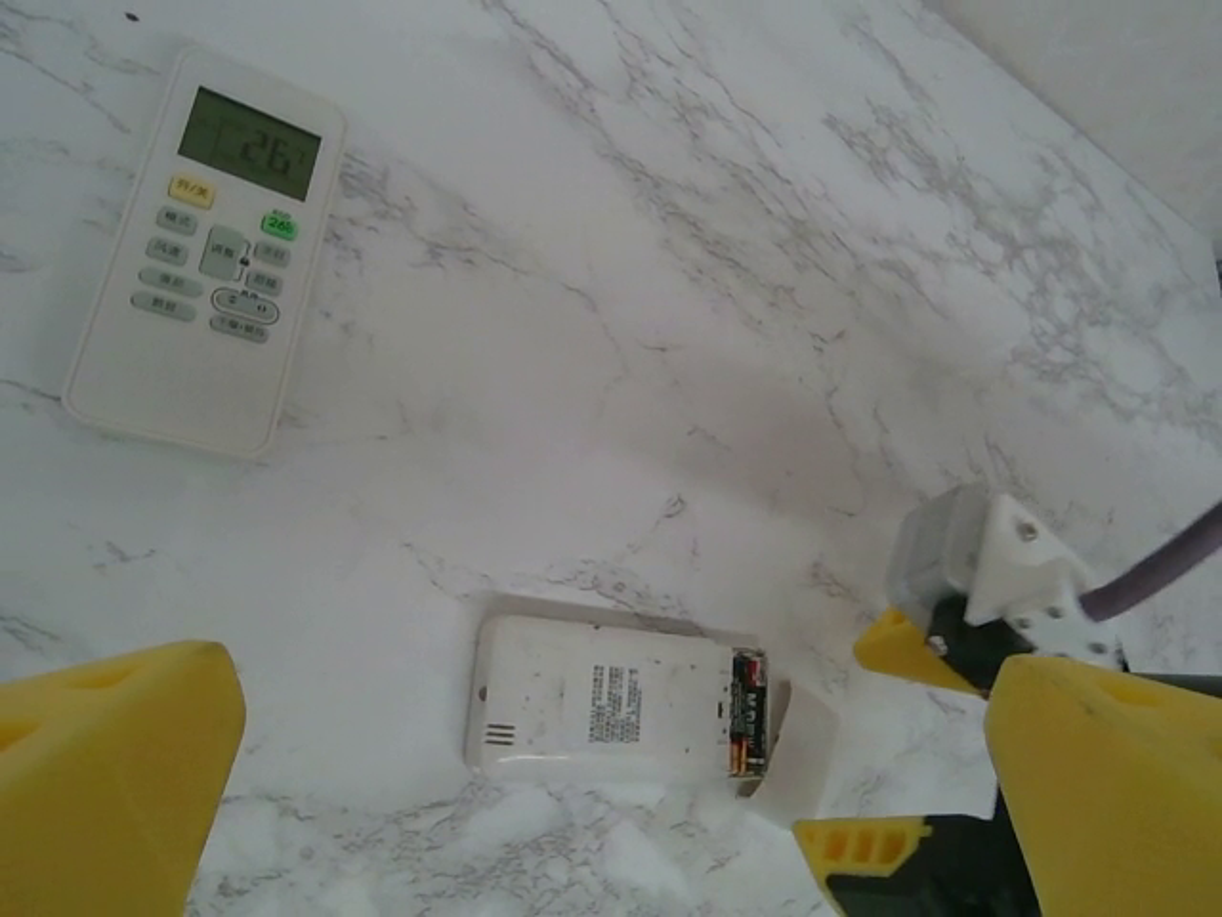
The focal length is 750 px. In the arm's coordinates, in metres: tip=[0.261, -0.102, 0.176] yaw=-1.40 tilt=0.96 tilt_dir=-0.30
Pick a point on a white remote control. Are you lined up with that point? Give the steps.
White remote control: at (184, 354)
Spot straight below the gripper: (322, 681)
Gap right in the image ≈ -0.053 m
Gap up in the image ≈ 0.090 m
Image right, in the arm's axes = (cos(yaw), sin(yaw)) = (cos(-1.40), sin(-1.40)) = (0.170, -0.985)
Image up, in the arm's axes = (-sin(yaw), cos(yaw)) = (0.985, 0.170)
Move = gap right × image right + gap up × image up = -0.053 × (0.170, -0.985) + 0.090 × (0.985, 0.170) = (0.080, 0.068) m
New position = tip + move = (0.261, -0.102) + (0.080, 0.068) = (0.341, -0.034) m
Distance to move = √(0.080² + 0.068²) = 0.105 m
Lined up (within 0.02 m)? 0.105 ≥ 0.02, so no
